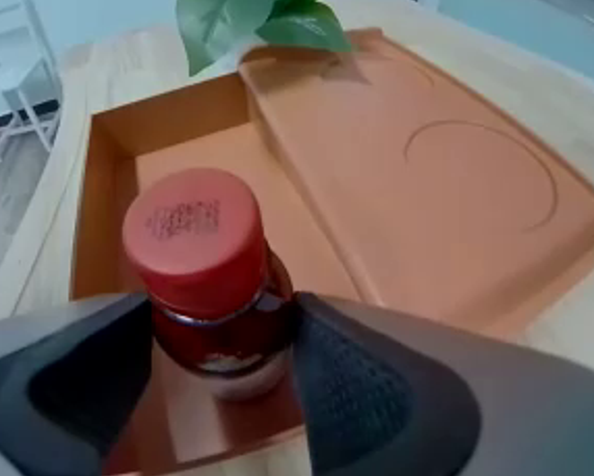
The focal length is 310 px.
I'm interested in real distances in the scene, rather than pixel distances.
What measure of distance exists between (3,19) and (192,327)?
82.26 inches

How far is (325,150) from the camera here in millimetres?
163

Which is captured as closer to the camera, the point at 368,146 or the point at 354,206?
the point at 354,206

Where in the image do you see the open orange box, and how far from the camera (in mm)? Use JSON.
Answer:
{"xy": [179, 159], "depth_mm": 250}

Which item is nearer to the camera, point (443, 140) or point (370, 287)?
point (370, 287)

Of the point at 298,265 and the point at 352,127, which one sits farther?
the point at 298,265

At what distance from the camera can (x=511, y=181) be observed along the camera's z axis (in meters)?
0.15

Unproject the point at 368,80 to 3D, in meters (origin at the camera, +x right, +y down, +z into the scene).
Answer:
(0.055, -0.108, 0.207)

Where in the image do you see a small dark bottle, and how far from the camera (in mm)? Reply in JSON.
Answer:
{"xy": [214, 316], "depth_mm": 81}

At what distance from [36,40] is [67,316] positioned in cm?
199.1

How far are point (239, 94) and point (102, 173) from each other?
13.4cm

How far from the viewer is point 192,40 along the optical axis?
0.500ft

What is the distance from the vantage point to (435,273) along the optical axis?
125 mm

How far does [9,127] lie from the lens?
1.33 meters

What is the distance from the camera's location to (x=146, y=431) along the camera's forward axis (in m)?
0.14

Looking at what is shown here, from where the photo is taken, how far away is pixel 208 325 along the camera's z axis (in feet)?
0.27

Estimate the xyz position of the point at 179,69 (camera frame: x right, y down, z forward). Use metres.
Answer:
(-0.156, -0.226, 0.363)

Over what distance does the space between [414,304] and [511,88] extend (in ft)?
1.24

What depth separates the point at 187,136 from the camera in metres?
0.26
